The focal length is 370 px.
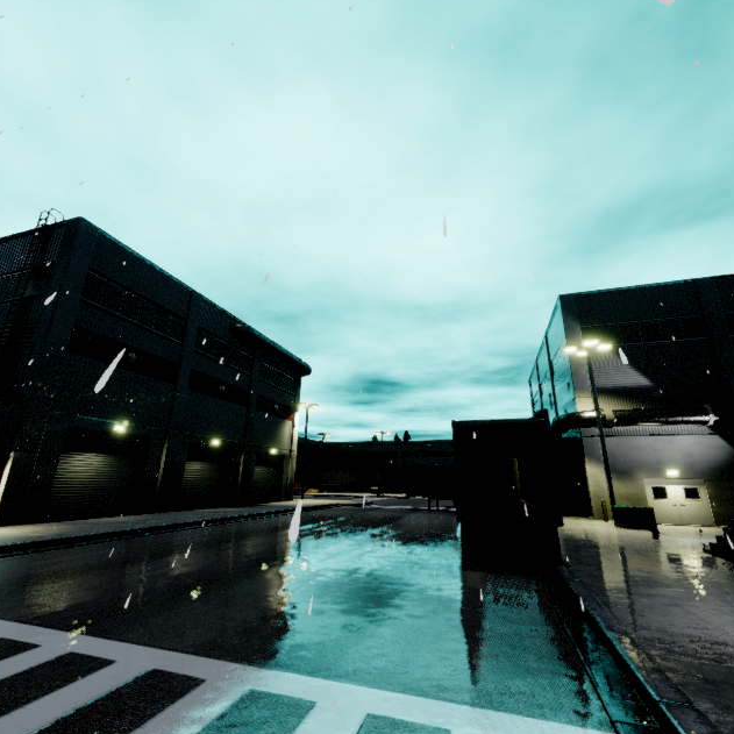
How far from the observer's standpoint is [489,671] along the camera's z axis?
15.4ft

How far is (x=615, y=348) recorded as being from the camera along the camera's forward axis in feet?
81.2

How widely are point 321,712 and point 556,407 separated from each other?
3273cm

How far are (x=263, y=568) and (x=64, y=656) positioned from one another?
5.46 meters

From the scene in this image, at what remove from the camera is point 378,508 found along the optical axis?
32.4m

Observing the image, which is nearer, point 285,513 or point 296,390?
point 285,513

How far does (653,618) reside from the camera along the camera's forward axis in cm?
587

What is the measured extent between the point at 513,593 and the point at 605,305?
23995mm

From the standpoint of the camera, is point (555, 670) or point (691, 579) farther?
point (691, 579)

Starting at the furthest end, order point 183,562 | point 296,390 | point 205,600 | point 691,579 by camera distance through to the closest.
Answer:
point 296,390
point 183,562
point 691,579
point 205,600

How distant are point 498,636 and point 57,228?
1037 inches

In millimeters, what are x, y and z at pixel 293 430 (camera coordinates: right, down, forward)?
(-7684, 6732, 38904)

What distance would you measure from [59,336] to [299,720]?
815 inches

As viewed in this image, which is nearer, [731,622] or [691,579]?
[731,622]

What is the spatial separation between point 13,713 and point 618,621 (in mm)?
7564

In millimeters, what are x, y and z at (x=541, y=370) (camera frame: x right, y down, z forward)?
(18236, 416, 38956)

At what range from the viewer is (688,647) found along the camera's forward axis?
4826 millimetres

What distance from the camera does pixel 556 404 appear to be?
105 feet

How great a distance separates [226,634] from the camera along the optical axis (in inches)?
224

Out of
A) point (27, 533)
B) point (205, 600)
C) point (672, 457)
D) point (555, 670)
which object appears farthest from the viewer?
point (672, 457)

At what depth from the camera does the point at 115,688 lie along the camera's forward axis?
420 cm

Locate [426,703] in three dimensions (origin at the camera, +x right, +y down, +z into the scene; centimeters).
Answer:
(63, 361, 400)

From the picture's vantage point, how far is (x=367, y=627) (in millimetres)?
6042
